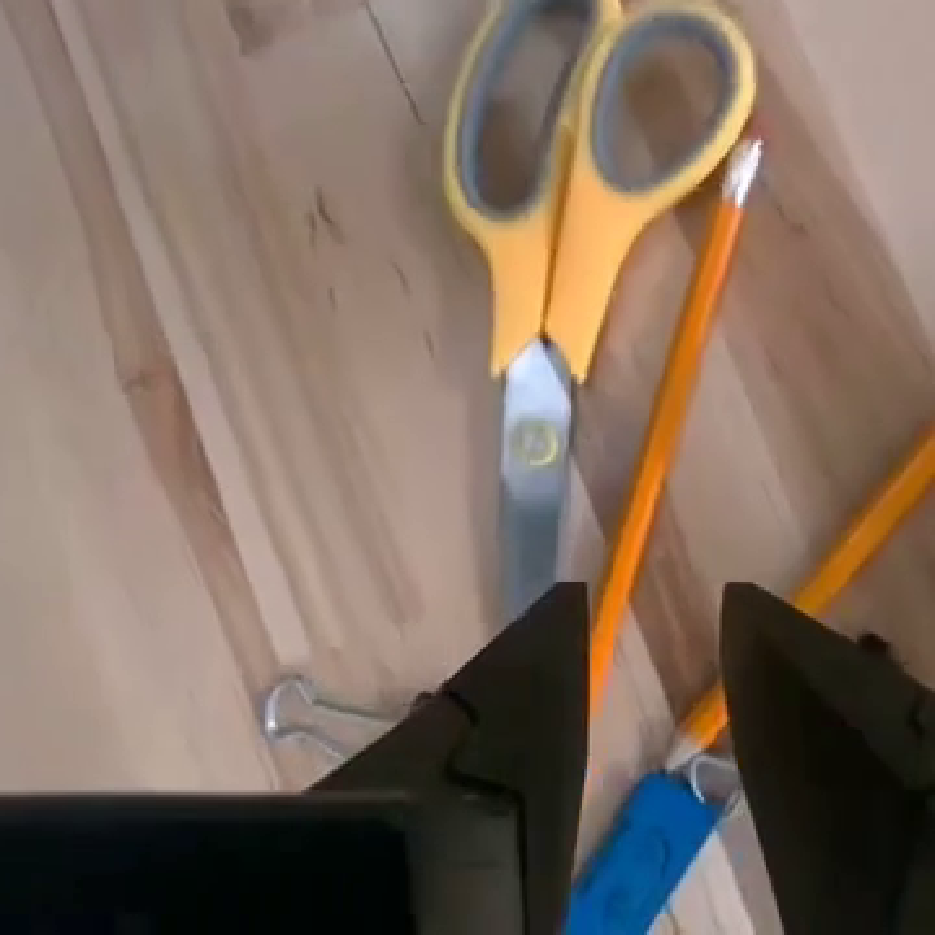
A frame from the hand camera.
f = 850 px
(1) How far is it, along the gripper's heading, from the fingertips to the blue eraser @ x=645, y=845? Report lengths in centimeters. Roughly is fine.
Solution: 5 centimeters along the approach axis.
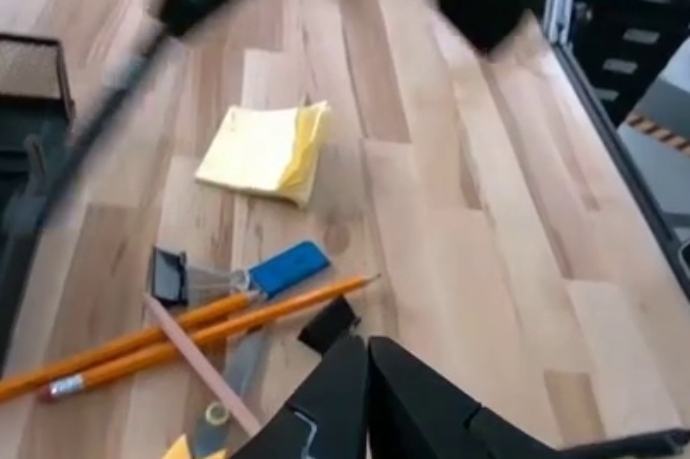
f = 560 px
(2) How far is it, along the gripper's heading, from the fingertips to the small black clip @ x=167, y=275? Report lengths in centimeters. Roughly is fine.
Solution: 18 centimeters along the approach axis.
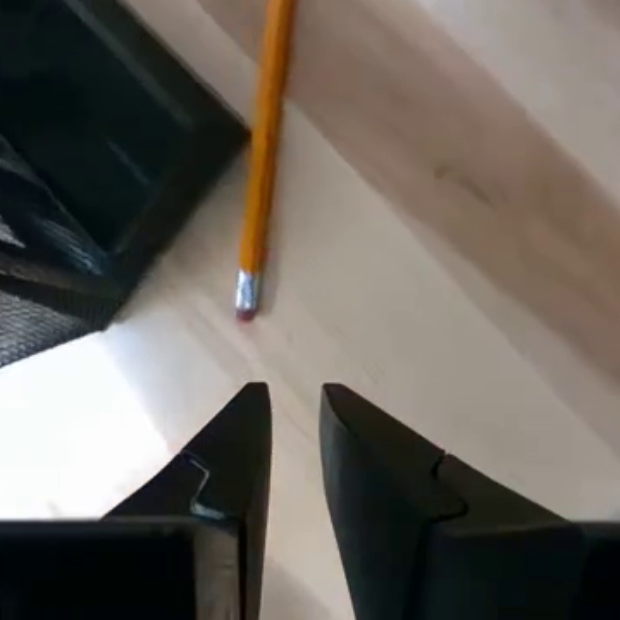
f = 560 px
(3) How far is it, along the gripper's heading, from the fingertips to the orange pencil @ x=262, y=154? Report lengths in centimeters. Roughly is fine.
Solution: 9 centimeters along the approach axis.
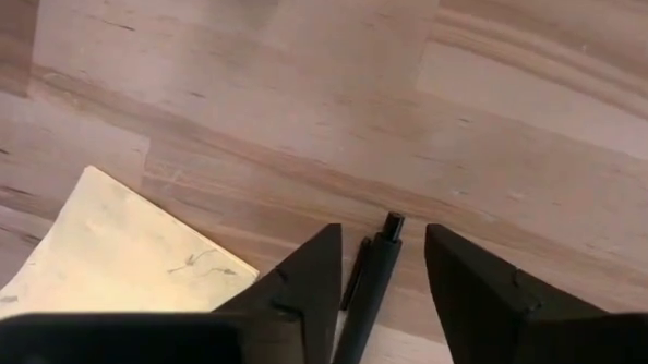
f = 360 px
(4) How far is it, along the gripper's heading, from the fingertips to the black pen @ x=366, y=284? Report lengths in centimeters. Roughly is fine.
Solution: 1 centimeter along the approach axis.
